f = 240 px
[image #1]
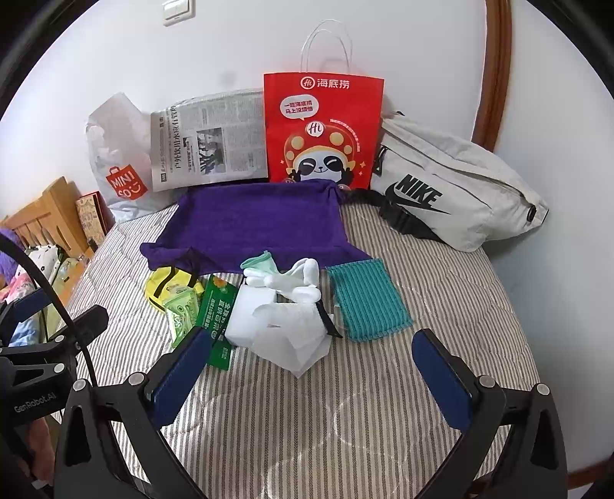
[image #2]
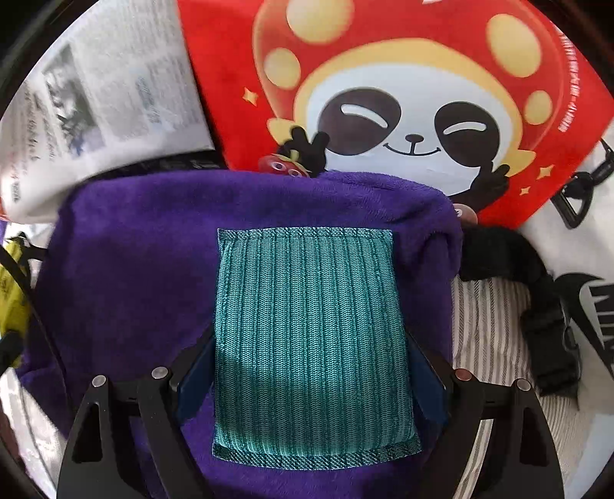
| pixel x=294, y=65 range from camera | 0.075 m. |
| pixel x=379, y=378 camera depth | 0.087 m. |
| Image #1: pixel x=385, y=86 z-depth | 0.418 m. |
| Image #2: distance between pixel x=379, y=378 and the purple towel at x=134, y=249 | 0.184 m. |
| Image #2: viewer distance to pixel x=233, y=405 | 0.082 m. |
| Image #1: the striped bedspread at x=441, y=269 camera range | 0.378 m. |
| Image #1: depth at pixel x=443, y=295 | 0.338 m. |
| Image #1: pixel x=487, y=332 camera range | 0.287 m. |
